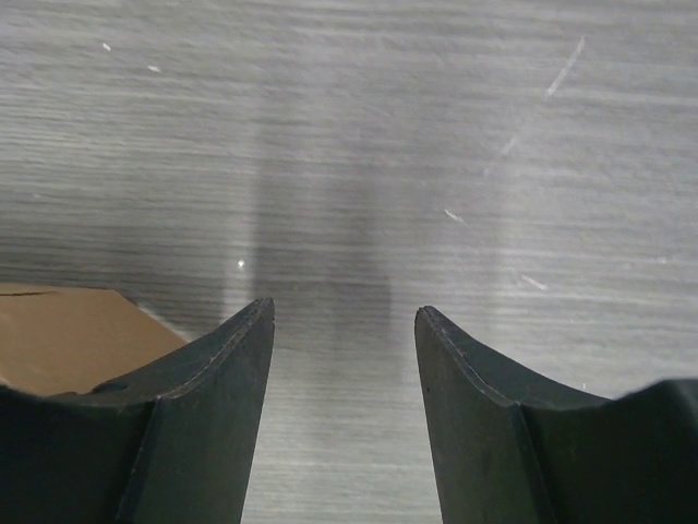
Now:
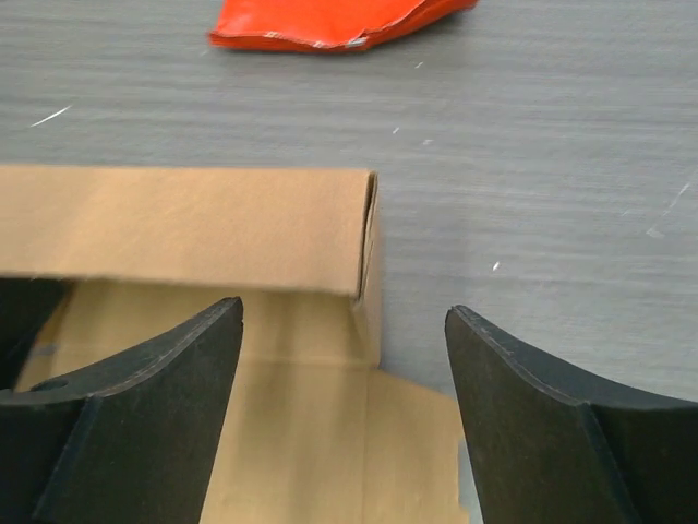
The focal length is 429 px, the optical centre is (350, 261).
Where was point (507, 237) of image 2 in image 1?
[259, 222]
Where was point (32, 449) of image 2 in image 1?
on the gripper
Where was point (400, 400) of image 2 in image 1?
hidden
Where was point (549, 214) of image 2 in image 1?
[318, 187]
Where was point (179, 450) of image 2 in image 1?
on the gripper
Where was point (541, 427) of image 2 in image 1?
on the gripper
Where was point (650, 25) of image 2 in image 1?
out of view
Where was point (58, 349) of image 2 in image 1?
out of view
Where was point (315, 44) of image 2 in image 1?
out of view
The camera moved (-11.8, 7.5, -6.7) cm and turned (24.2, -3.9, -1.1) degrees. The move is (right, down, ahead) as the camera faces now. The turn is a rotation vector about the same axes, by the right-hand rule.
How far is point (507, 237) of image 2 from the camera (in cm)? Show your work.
In image 1: (259, 222)
Lens distortion: small
Corrected for the turn = (259, 222) rotated by (-24.2, 3.9, 1.1) degrees = (285, 407)
Parallax in x = 285 - 507 = -222 px
Pixels from centre = 285 - 350 = -65 px
Depth = (focal length * move right - pixels from centre * move ahead) / parallax = (429 * (-11.8) - (-65) * (-6.7)) / (-222) = (-5062.2 - 435.5) / (-222) = -5497.7 / (-222) = 24.8 cm
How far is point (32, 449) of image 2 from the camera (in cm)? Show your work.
In image 1: it moves with the camera, so can't triangulate
Depth by eye: about 5.4 cm
